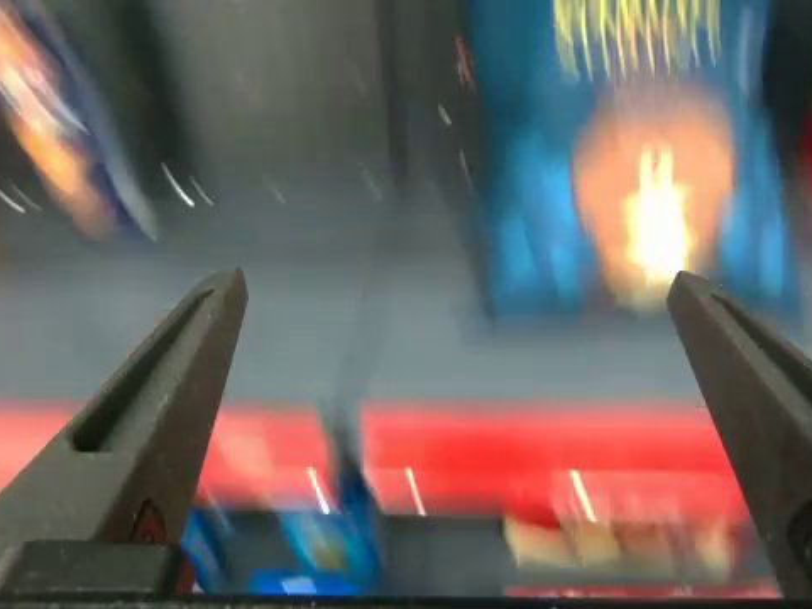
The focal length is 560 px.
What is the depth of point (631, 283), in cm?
31.5
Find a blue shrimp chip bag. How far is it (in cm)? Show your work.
Location: (633, 193)
Edge pixels: (488, 158), (776, 152)
Span in the image = sqrt((776 - 488)^2 + (158 - 152)^2) = 288 px
True span: about 15.3 cm
Depth = focal length * true span / span in the image = 560 * 15.3 / 288 = 29.8 cm
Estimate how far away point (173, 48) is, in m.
0.469
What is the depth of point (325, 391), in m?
0.292
